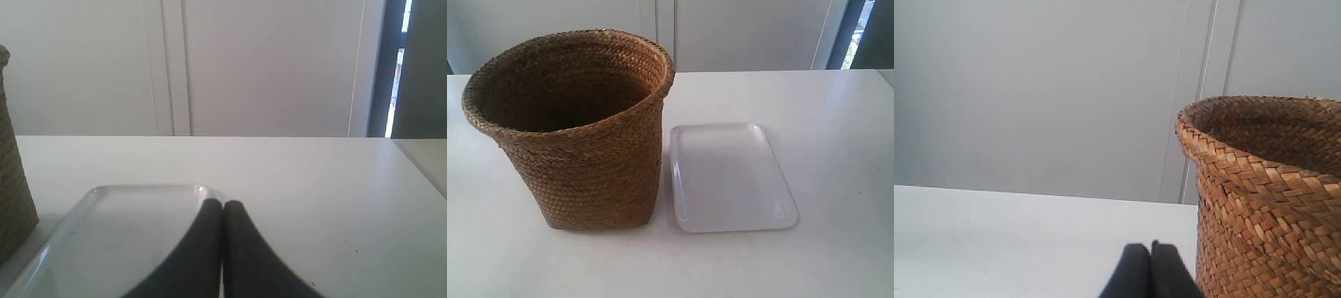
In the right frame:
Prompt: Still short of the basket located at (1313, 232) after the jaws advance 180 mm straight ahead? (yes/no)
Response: No

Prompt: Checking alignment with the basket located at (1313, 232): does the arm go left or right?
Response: Right

